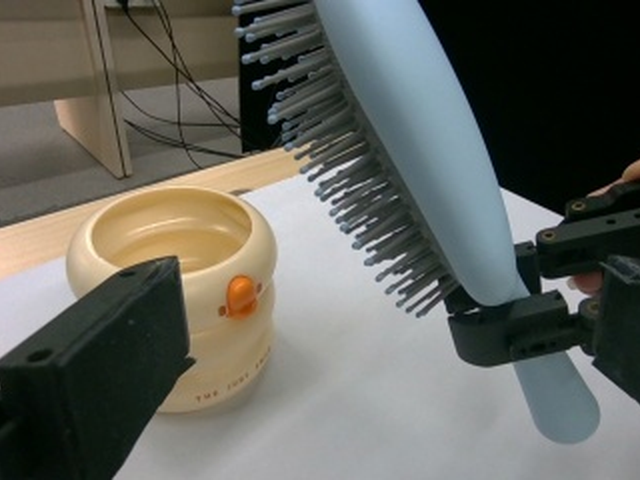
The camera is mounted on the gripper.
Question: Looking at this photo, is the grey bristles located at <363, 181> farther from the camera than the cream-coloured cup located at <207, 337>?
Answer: No

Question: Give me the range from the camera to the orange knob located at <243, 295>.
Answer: 21.3 cm

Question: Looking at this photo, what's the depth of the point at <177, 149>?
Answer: 200.3 cm

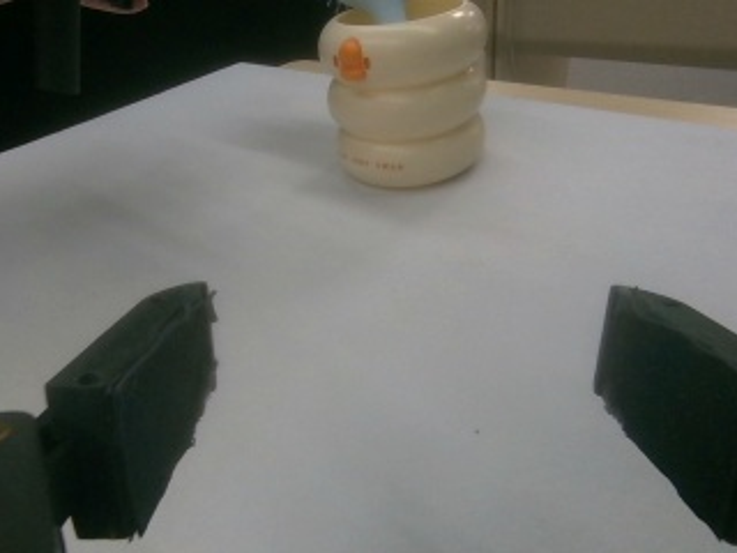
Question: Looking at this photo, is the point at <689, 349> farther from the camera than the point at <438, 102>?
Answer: No

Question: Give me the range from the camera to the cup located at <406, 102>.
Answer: 29.0 cm

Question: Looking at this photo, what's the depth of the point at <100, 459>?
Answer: 6.4 cm

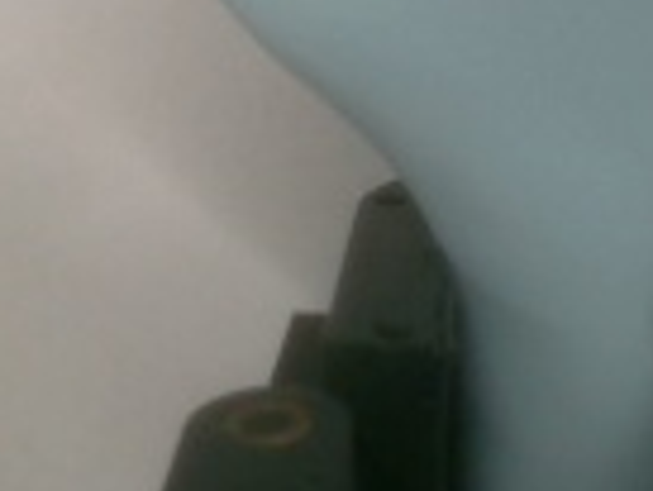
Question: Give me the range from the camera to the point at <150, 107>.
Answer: 15.5 cm

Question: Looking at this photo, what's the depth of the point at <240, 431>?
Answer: 7.1 cm

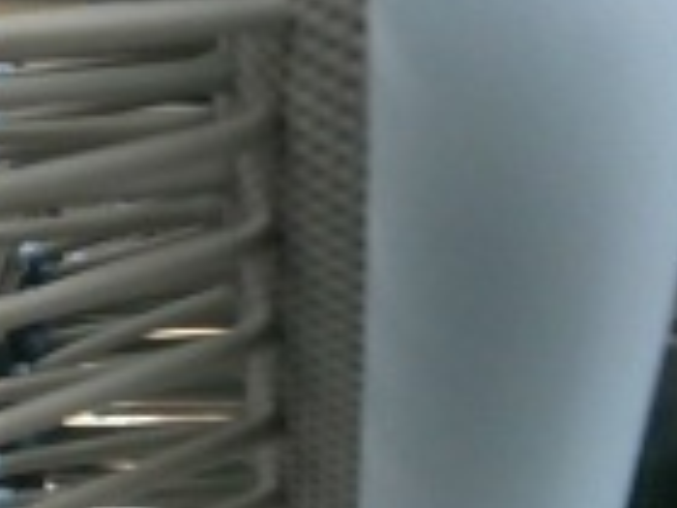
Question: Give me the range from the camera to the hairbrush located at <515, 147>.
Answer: 5.1 cm

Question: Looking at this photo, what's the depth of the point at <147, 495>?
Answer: 7.8 cm

